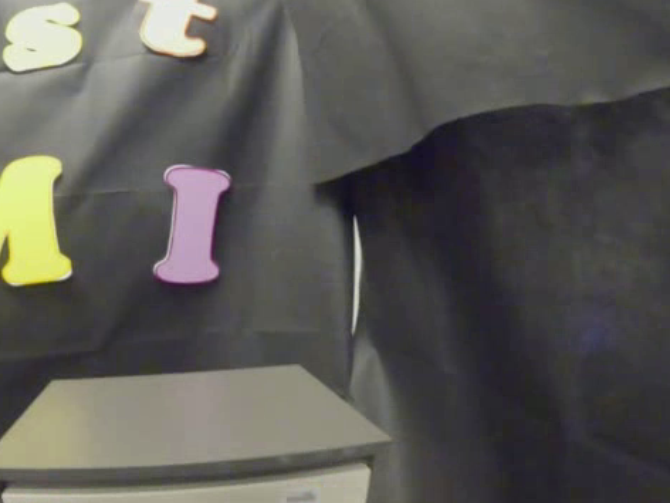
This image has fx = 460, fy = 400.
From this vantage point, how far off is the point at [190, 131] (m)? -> 0.959 meters, roughly.
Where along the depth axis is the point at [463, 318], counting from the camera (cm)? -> Estimated at 73.4 centimeters.
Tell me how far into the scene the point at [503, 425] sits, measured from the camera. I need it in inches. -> It's about 25.2 inches away.
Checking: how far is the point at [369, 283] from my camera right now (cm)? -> The camera is 98.3 centimeters from the point at [369, 283].
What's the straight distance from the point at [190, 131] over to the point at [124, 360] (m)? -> That's roughly 0.601 meters.
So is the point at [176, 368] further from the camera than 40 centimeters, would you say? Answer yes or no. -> Yes
